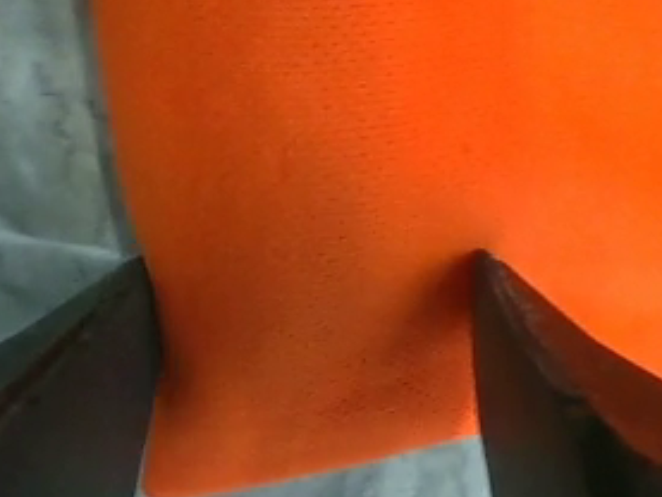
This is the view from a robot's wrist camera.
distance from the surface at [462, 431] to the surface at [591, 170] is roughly 5.1cm
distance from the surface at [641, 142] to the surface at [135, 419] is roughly 9.7cm
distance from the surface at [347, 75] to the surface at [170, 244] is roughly 3.6cm
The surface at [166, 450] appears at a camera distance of 15.4cm.
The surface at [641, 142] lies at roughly 16.4cm from the camera.
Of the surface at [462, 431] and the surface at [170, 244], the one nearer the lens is the surface at [170, 244].
